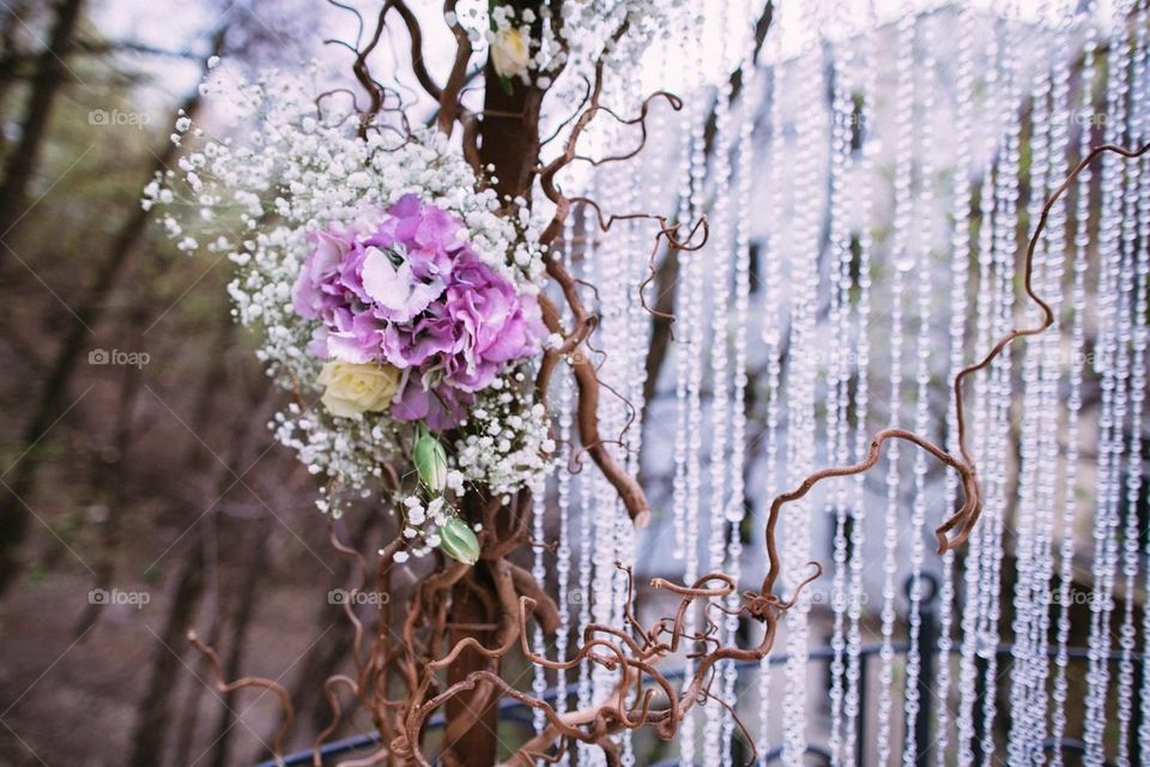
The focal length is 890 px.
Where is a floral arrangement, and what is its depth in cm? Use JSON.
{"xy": [374, 301], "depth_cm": 56.6}
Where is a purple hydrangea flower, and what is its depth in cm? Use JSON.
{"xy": [417, 309], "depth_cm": 56.2}
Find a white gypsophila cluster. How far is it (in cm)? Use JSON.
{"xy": [301, 199], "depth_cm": 61.9}
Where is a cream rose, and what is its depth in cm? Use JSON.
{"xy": [357, 387], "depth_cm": 58.3}
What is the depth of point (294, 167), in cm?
61.2
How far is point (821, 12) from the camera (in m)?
0.907
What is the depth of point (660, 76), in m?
0.889
